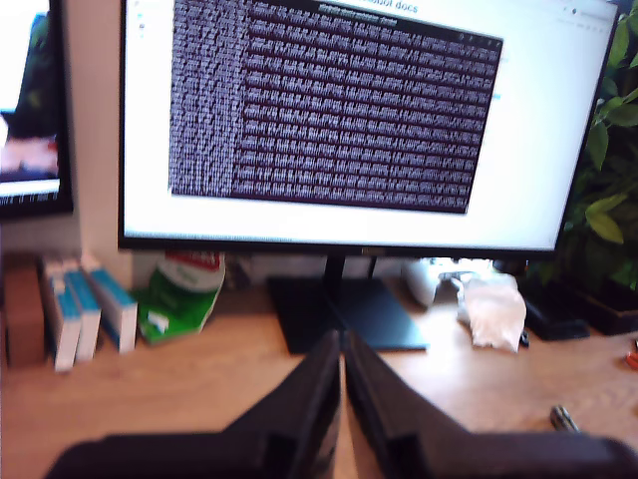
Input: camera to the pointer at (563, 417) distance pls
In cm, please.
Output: 47.3 cm.
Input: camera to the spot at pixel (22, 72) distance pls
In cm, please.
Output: 42.0 cm.
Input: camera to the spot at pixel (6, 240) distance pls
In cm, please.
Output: 51.5 cm.
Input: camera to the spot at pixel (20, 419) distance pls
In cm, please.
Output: 37.7 cm.
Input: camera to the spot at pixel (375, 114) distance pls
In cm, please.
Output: 48.7 cm.
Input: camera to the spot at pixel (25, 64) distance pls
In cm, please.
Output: 42.1 cm.
